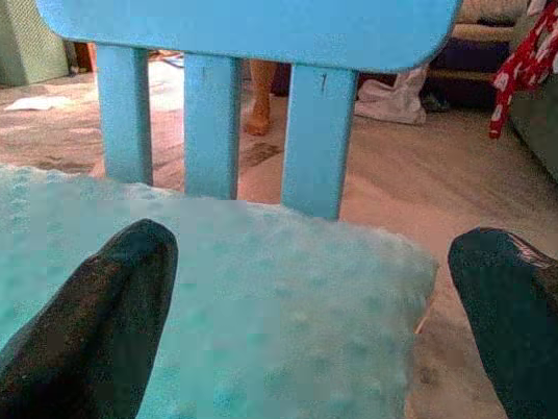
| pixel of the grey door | not in frame |
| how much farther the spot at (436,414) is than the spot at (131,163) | 21.1 cm |
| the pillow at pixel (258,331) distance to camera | 17.7 cm |
